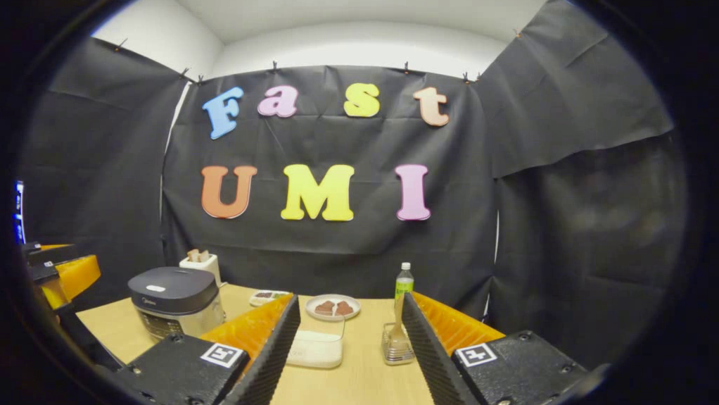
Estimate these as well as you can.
Given the point at [270, 223] and the point at [373, 48], the farther one from the lens is the point at [373, 48].
Given the point at [404, 67] and the point at [214, 230], the farther one from the lens is the point at [404, 67].
Given the point at [295, 205] and the point at [327, 308], the farther one from the lens is the point at [295, 205].
The point at [349, 227] is at a depth of 107.0 cm.
Taking depth into account, the point at [270, 223] and the point at [214, 230] are 29.6 cm apart.
